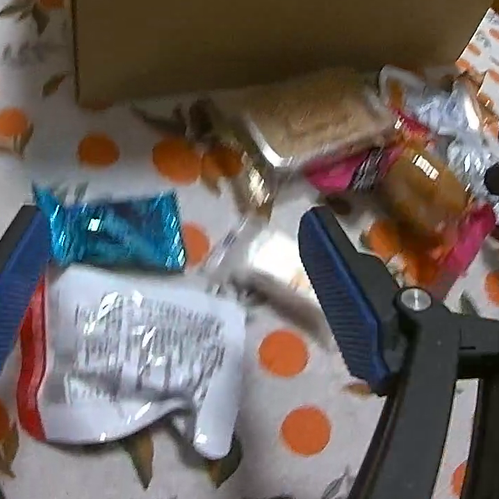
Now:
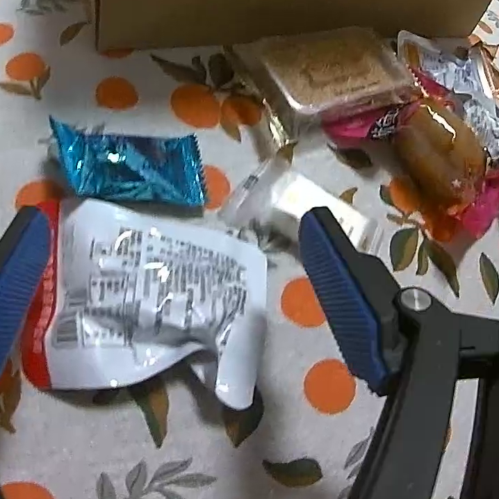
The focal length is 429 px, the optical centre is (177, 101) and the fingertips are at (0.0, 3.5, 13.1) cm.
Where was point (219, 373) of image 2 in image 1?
[197, 427]
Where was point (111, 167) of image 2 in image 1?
[93, 234]
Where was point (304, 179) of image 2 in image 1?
[281, 235]
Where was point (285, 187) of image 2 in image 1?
[262, 244]
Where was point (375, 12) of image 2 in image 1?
[358, 47]
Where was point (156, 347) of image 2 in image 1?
[139, 404]
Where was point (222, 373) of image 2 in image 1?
[200, 426]
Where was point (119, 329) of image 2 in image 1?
[104, 389]
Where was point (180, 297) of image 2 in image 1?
[159, 360]
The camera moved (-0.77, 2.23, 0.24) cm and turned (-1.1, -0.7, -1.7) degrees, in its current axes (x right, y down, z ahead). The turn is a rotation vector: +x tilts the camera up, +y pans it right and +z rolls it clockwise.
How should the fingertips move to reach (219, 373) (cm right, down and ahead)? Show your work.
In image 1: (197, 427)
Lens distortion: too large to triangulate
Estimated depth ≈ 11.2 cm
Right of the camera ≈ 1.3 cm
Down from the camera ≈ 8.4 cm
Offset = (right, down, depth) - fingertips = (1.3, 8.4, 11.2) - (0.0, 3.5, 13.1) = (1.3, 4.9, -1.9) cm
Between the fingers? no
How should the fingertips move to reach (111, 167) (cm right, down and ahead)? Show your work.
In image 1: (93, 234)
Lens distortion: too large to triangulate
Estimated depth ≈ 15.6 cm
Right of the camera = (x - centre x) · depth / focal length = (111 - 177) · 15.6 / 429 = -2.4 cm
Down from the camera = (y - centre y) · depth / focal length = (167 - 101) · 15.6 / 429 = 2.4 cm
Offset = (right, down, depth) - fingertips = (-2.4, 2.4, 15.6) - (0.0, 3.5, 13.1) = (-2.4, -1.1, 2.5) cm
Between the fingers? no
